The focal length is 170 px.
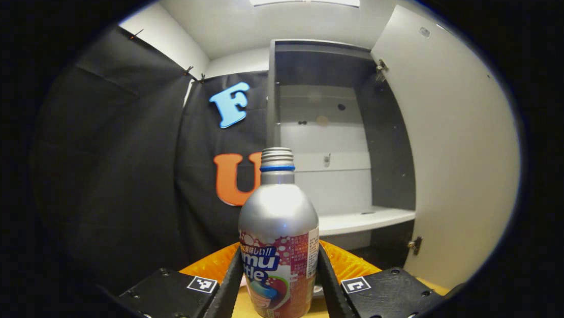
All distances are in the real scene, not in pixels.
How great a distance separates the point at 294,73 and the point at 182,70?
0.899 m

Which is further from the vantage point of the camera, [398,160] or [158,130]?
[158,130]

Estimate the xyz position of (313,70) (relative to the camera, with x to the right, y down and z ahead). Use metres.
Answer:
(0.119, -0.391, 0.542)

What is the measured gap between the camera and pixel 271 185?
10.9 centimetres

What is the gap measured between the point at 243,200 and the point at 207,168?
27.2 cm

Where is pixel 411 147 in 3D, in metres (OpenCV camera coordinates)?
(0.328, -0.039, 0.316)

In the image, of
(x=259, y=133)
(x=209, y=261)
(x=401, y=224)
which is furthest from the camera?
(x=259, y=133)

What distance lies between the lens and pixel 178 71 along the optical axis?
82.1cm

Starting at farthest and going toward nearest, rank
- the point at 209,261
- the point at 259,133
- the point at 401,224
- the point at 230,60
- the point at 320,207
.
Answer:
the point at 230,60
the point at 259,133
the point at 320,207
the point at 401,224
the point at 209,261

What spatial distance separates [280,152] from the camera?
0.115 meters

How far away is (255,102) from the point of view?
3.078 ft

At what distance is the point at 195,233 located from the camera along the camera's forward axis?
694 mm

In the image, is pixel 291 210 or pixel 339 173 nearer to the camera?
pixel 291 210

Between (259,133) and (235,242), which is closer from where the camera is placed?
(235,242)

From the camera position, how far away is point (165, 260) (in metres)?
0.506

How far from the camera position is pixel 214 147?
2.747ft

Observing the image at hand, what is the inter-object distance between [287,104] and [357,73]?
13.17 inches

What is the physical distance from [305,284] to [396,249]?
0.438 m

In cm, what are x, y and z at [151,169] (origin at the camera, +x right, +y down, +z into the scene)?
(-65.4, 4.6, 62.3)

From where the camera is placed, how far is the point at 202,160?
80.0 cm

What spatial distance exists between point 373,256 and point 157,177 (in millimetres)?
1017

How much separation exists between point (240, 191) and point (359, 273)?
2.383ft

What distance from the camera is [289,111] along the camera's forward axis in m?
0.648
